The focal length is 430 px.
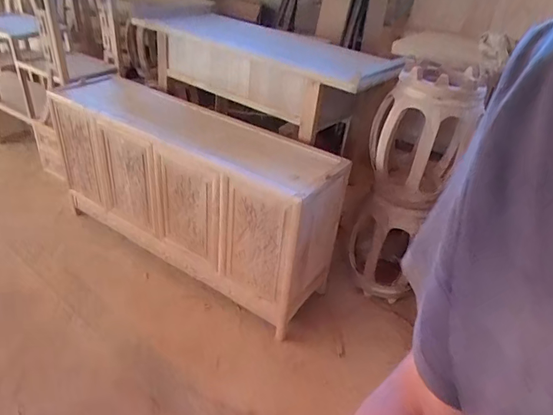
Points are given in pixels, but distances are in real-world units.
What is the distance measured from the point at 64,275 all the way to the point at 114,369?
47.2cm

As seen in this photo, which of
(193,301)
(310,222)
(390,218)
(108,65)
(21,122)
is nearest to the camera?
(310,222)

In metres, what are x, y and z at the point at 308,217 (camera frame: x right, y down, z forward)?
(0.101, 0.033, 1.348)

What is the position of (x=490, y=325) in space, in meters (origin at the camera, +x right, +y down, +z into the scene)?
(0.117, 0.064, 0.234)

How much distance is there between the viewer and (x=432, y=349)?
0.271m

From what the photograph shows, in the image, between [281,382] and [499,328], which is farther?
[281,382]

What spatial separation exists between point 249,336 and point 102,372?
20.39 inches

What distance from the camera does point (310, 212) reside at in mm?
1346

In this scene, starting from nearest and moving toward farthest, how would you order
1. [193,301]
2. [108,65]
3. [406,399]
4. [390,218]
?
[406,399] → [390,218] → [193,301] → [108,65]

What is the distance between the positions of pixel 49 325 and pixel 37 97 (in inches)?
44.64

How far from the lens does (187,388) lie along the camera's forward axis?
141.5 centimetres

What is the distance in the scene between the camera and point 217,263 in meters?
1.606

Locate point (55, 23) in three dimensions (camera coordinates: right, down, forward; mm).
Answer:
(-939, -782, 1813)

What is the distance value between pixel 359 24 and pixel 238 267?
157.1cm

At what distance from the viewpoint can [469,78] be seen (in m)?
1.354

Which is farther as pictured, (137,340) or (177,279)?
(177,279)

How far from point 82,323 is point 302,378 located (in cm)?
84.6

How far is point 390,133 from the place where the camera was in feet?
4.670

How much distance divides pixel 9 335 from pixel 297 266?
39.48 inches

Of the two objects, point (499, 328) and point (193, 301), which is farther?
point (193, 301)

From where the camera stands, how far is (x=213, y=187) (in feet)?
4.472

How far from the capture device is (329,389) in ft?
4.704

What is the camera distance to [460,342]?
25.0 centimetres
